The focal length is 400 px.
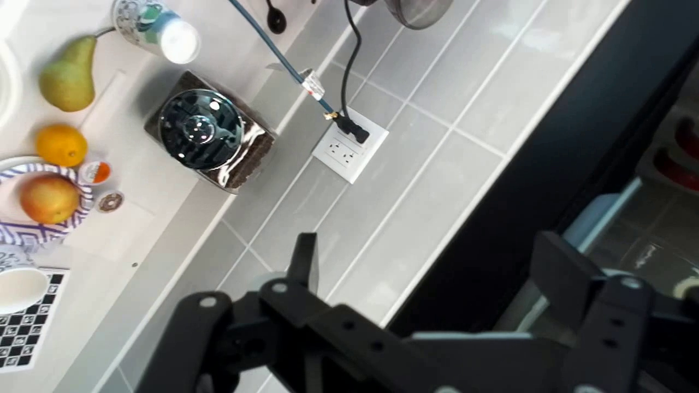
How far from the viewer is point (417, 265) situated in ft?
2.12

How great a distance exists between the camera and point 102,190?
2.412 feet

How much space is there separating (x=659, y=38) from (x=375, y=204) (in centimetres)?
48.5

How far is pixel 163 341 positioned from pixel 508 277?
22.5cm

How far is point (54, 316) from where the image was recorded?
2.617ft

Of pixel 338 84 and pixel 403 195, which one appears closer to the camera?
pixel 403 195

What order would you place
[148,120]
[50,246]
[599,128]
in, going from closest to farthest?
[599,128], [148,120], [50,246]

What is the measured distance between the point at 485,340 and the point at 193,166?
622 mm

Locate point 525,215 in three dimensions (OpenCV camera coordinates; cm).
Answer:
(11.5, 1.1, 26.8)

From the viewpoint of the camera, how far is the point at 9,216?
64.9 cm

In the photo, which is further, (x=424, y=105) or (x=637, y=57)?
(x=424, y=105)

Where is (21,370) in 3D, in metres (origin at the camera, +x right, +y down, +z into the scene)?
(-0.630, 0.326, 0.764)

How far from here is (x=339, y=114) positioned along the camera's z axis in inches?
28.44

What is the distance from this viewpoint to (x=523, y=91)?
640mm

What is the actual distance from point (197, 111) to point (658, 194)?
0.66 meters

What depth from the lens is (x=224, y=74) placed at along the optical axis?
2.590 feet

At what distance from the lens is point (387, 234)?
0.68m
